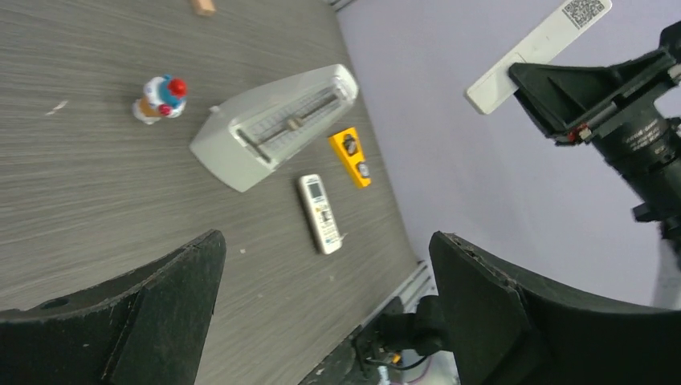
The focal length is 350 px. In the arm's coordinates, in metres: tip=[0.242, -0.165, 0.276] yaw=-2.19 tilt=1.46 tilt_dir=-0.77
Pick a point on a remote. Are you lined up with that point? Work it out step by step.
Remote: at (316, 200)
Where the gripper would land if lowered vertically: (85, 310)
Offset right in the picture ≈ 0.263 m
Offset up in the picture ≈ 0.208 m
Picture right, in the arm's axes = (cos(yaw), sin(yaw)) = (cos(-2.19), sin(-2.19)) = (-0.580, -0.814)
Picture up, in the arm's axes = (-sin(yaw), cos(yaw)) = (0.814, -0.580)
Move = offset right * picture right + offset up * picture up = 0.263 * (-0.580, -0.814) + 0.208 * (0.814, -0.580) = (0.017, -0.335) m
New position = tip + move = (0.242, -0.165) + (0.017, -0.335) = (0.259, -0.500) m
Length of the move = sqrt(0.017^2 + (-0.335)^2) = 0.335 m
Lined up (within 0.02 m)? 0.335 >= 0.02, so no
